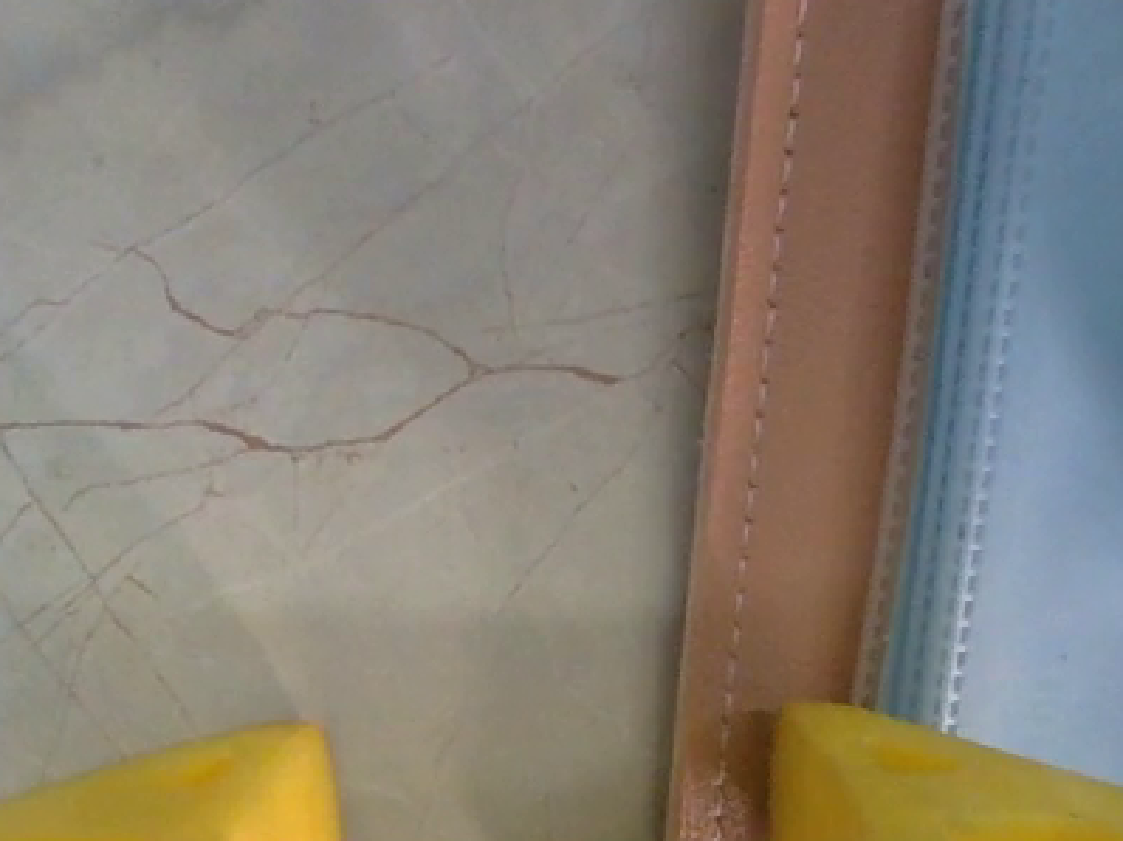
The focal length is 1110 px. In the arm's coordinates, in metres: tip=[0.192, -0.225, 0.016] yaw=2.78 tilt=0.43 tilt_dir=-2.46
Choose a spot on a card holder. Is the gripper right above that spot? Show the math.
Card holder: at (816, 230)
Going straight down, the gripper lands at: (538, 754)
Offset right in the image ~ 0.022 m
Offset up in the image ~ 0.045 m
Image right, in the arm's axes = (cos(yaw), sin(yaw)) = (cos(2.78), sin(2.78)) = (-0.935, 0.354)
Image up, in the arm's axes = (-sin(yaw), cos(yaw)) = (-0.354, -0.935)
Move = offset right * image right + offset up * image up = 0.022 * (-0.935, 0.354) + 0.045 * (-0.354, -0.935) = (-0.037, -0.034) m
Goal = tip + move = (0.192, -0.225) + (-0.037, -0.034) = (0.155, -0.259) m
Length of the move = sqrt((-0.037)**2 + (-0.034)**2) = 0.050 m
Lined up (within 0.02 m)? 0.050 >= 0.02, so no
